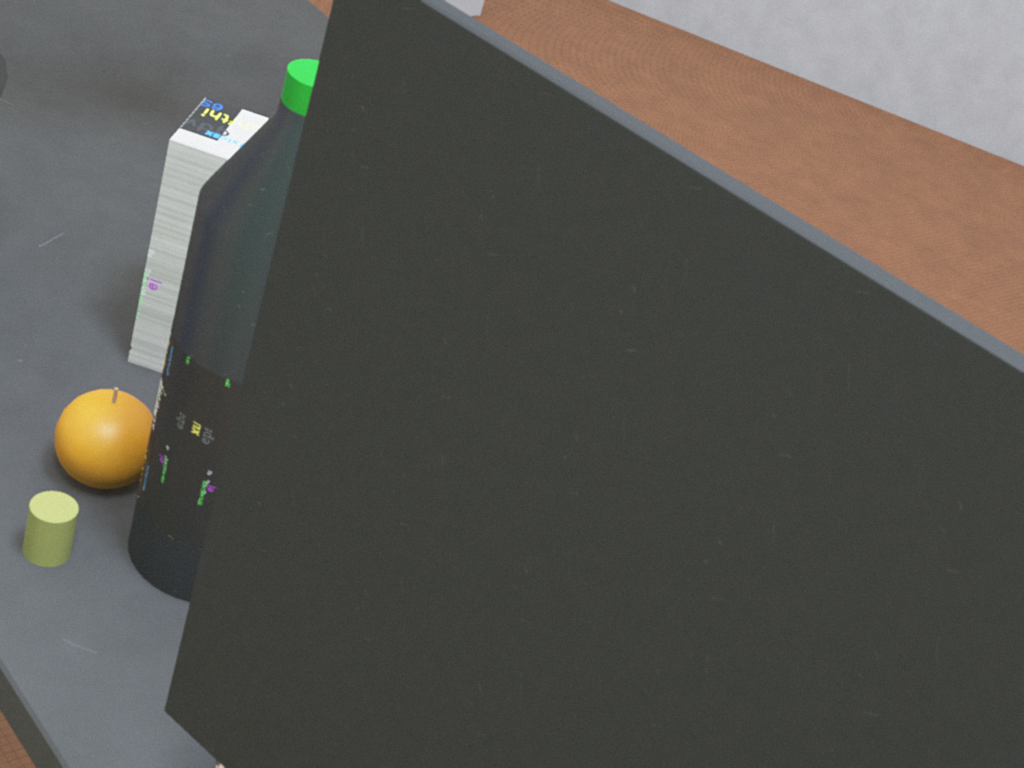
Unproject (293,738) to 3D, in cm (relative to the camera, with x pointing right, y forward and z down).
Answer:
(-8.9, 67.2, 14.4)

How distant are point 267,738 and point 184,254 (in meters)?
0.436

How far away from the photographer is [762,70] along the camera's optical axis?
4243 mm

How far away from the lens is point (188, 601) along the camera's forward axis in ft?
3.042

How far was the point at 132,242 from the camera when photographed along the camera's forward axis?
3.964ft

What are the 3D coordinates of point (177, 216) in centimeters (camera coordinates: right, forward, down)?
(-20.7, 102.6, -10.4)

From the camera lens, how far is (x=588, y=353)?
518mm

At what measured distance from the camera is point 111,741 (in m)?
0.834

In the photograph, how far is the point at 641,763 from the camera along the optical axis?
55.6 centimetres

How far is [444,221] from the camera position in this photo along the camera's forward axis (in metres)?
0.539

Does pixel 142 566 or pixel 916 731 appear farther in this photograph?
pixel 142 566

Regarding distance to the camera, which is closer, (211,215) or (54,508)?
(211,215)

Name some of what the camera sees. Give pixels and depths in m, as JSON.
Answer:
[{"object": "cylinder", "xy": [50, 528], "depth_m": 0.903}]

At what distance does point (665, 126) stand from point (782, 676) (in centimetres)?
335.4

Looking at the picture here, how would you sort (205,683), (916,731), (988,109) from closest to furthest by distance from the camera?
(916,731) < (205,683) < (988,109)

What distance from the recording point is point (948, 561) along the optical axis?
460mm

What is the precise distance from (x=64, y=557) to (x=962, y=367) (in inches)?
24.24

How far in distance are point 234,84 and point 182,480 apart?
658mm
